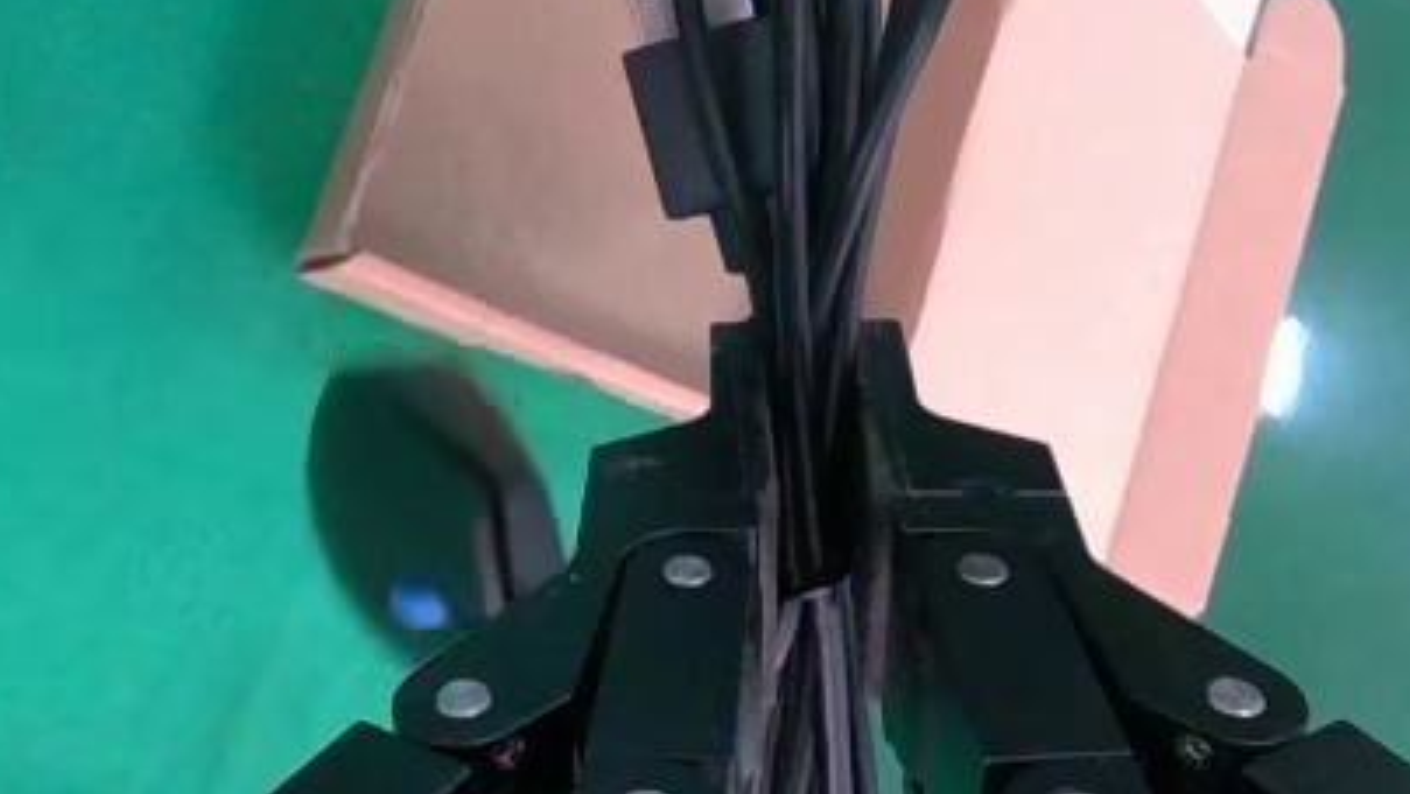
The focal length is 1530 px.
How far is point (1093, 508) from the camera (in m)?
0.57
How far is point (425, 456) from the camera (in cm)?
45.4
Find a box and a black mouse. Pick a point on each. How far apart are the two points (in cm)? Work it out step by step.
Box: at (1117, 141), depth ≈ 56.1 cm
Black mouse: at (428, 487), depth ≈ 45.4 cm
Difference across the image ≈ 26.1 cm
Depth difference = 56.1 − 45.4 = 10.7 cm
Distance = √(difference across the image² + depth difference²) = √(26.1² + 10.7²) = 28.2 cm
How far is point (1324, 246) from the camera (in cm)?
63.4
